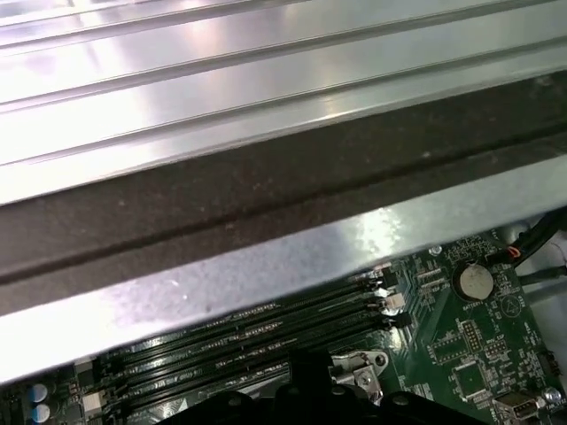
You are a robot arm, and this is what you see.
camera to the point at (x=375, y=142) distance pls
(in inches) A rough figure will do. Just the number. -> 2
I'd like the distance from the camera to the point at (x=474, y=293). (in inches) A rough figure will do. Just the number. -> 8
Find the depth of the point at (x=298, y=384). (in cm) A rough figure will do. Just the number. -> 11
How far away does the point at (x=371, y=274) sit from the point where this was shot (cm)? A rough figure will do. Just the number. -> 19
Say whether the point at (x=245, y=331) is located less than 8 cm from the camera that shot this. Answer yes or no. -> no
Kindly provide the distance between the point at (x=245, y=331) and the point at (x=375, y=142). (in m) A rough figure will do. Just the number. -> 0.16
